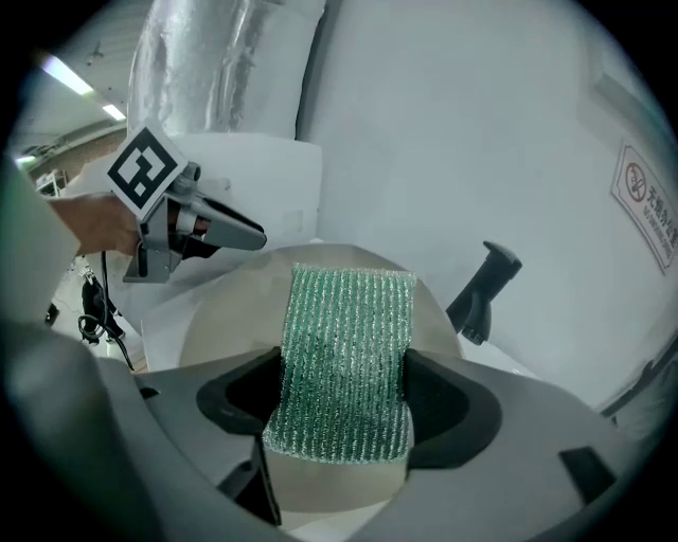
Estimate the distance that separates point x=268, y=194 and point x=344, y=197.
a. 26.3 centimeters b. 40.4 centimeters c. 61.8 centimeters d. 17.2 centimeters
d. 17.2 centimeters

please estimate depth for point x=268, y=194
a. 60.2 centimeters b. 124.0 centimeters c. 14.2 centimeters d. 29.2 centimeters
d. 29.2 centimeters

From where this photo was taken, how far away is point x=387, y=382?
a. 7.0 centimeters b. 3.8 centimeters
a. 7.0 centimeters

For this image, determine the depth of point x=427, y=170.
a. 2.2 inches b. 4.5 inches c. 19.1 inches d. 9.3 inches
d. 9.3 inches

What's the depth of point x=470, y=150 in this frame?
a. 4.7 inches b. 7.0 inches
b. 7.0 inches

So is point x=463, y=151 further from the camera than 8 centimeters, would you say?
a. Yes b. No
a. Yes

